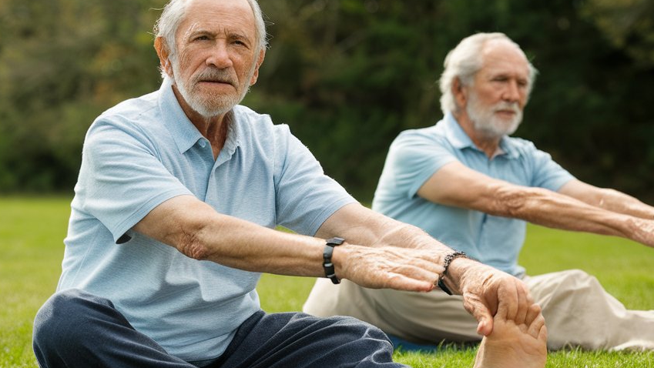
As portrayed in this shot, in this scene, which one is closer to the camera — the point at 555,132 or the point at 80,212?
the point at 80,212

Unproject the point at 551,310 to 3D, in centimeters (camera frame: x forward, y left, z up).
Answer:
(529, -124, -70)

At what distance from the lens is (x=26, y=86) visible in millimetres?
35494

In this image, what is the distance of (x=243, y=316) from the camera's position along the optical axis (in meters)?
3.77

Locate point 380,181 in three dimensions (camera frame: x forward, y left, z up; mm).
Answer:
(5925, -331, 16)

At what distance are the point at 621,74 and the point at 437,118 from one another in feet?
18.8

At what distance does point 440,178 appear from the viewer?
17.7ft

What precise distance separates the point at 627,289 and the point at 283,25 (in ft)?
76.9

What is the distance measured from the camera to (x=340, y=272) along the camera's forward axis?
2970 mm

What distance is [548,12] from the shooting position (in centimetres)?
2828

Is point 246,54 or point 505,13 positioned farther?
point 505,13

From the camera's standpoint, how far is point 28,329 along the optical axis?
6529mm

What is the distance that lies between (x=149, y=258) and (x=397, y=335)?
248 cm

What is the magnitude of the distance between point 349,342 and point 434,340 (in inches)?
79.7

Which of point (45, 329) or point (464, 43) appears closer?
point (45, 329)

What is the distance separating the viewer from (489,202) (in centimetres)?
521

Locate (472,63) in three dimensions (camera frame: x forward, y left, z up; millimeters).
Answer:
(5881, -885, 732)

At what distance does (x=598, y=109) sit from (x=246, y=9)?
25.3 meters

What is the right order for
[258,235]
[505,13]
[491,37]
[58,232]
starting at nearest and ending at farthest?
[258,235], [491,37], [58,232], [505,13]

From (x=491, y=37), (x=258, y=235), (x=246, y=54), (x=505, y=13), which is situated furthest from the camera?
(x=505, y=13)

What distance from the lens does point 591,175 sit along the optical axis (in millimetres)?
29116

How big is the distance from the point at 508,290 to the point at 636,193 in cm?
2711

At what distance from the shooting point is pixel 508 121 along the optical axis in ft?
18.7
